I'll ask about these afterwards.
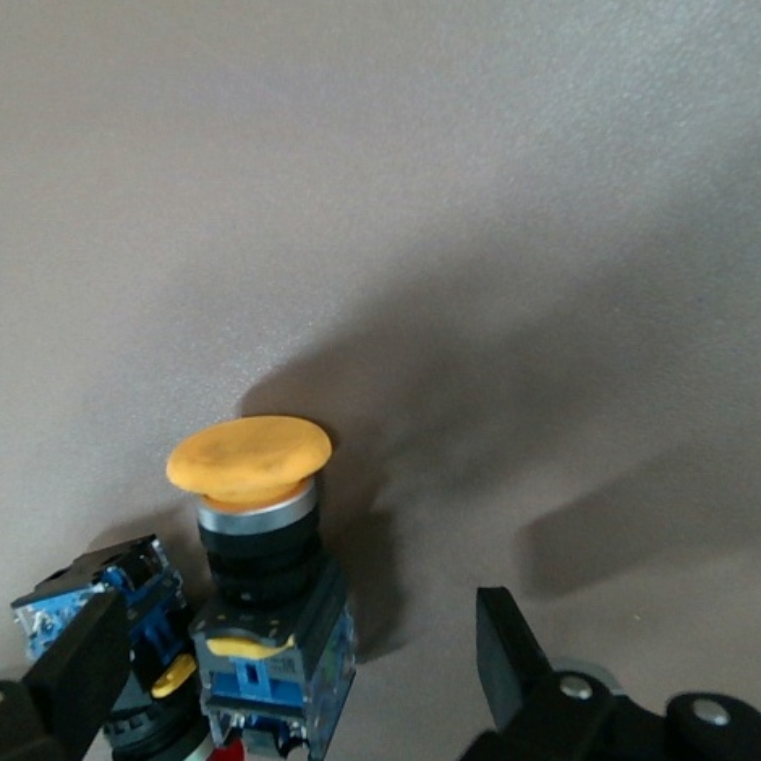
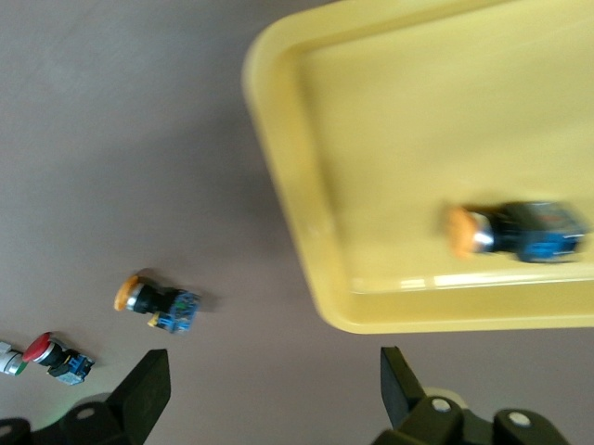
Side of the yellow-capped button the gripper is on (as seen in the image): left
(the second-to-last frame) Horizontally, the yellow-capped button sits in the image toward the left.
